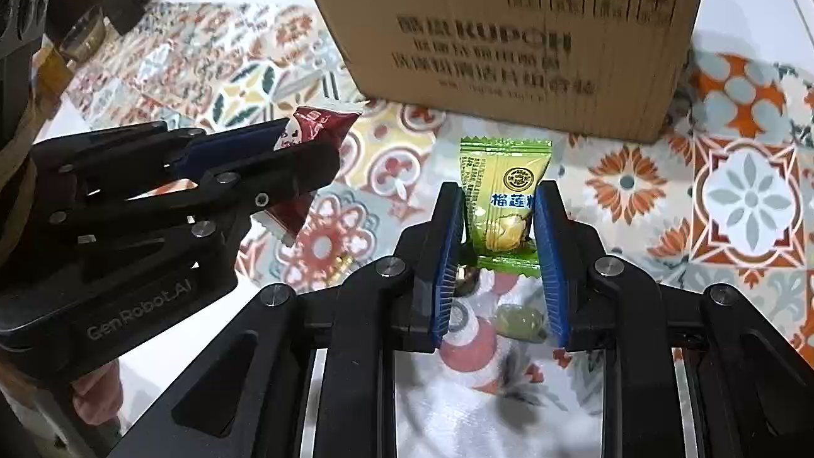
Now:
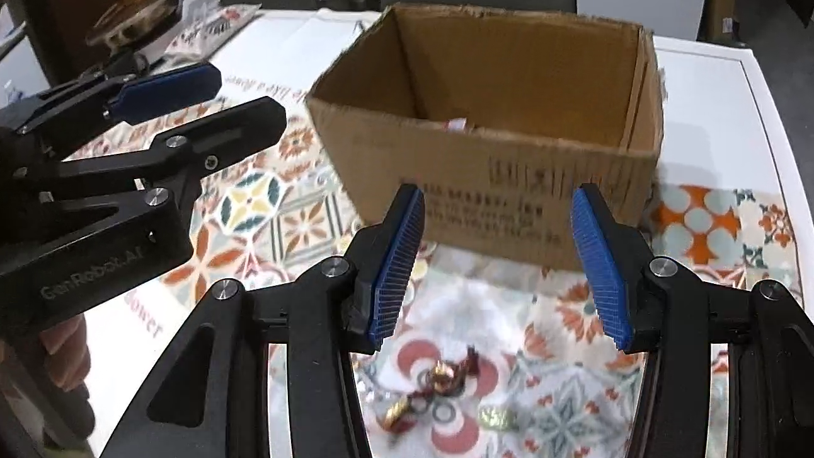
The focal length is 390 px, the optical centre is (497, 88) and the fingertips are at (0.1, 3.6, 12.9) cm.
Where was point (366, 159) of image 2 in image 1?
out of view
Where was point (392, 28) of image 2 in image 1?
out of view
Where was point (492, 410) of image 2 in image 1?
[513, 310]
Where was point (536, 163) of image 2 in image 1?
out of view
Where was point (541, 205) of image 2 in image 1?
[569, 34]
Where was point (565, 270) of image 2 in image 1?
[596, 137]
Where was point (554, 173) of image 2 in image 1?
out of view
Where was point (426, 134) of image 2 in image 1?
out of view
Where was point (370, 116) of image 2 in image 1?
out of view
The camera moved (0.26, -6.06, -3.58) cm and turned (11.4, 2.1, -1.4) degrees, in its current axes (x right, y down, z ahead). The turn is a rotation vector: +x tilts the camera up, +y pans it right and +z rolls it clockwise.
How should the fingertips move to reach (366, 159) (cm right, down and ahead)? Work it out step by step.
Match in image 1: out of view, so can't triangulate
Estimated depth: about 25.8 cm
Right of the camera: about -9.1 cm
Down from the camera: about 5.0 cm
Offset = (right, down, depth) - fingertips = (-9.1, 5.0, 25.8) - (0.1, 3.6, 12.9) = (-9.2, 1.4, 12.9) cm
Would closing now pinch that exact spot? no
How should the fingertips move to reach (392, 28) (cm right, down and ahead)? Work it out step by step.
Match in image 1: out of view, so can't triangulate
Estimated depth: about 35.5 cm
Right of the camera: about -9.9 cm
Down from the camera: about -5.7 cm
Offset = (right, down, depth) - fingertips = (-9.9, -5.7, 35.5) - (0.1, 3.6, 12.9) = (-10.0, -9.3, 22.6) cm
Would closing now pinch that exact spot? no
